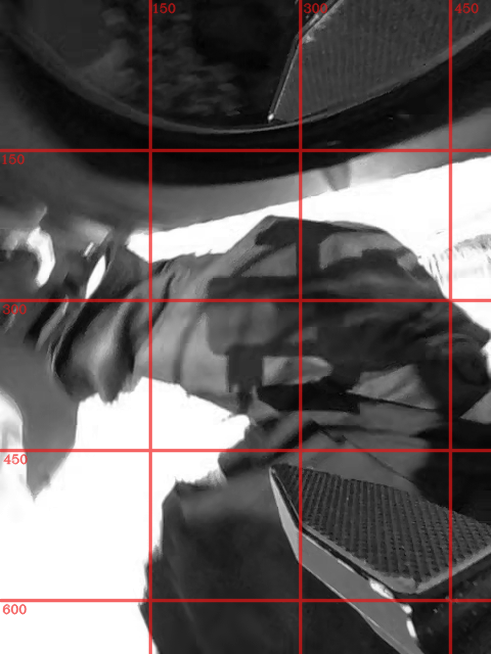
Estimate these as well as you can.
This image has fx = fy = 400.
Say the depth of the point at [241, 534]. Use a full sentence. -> By my estimate, the point at [241, 534] is 245 millimetres from the camera.
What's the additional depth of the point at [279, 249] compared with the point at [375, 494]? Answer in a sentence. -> The distance from the camera to the point at [279, 249] minus the distance to the point at [375, 494] comes out to 153 millimetres.
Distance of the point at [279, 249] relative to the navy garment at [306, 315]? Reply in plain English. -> Straight-line distance, the navy garment at [306, 315] to the point at [279, 249]: 46 millimetres.
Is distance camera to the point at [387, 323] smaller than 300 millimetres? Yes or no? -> yes
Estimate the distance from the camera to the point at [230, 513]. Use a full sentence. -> Relative to the camera, the point at [230, 513] sits at a depth of 247 millimetres.
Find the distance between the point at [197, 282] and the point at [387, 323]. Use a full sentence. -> The Euclidean distance from the point at [197, 282] to the point at [387, 323] measures 111 millimetres.
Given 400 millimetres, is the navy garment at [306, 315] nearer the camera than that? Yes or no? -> yes
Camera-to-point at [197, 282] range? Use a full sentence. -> The estimated depth of the point at [197, 282] from the camera is 241 millimetres.
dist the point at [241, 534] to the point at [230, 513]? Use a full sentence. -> A straight line from the point at [241, 534] to the point at [230, 513] would be 14 millimetres long.
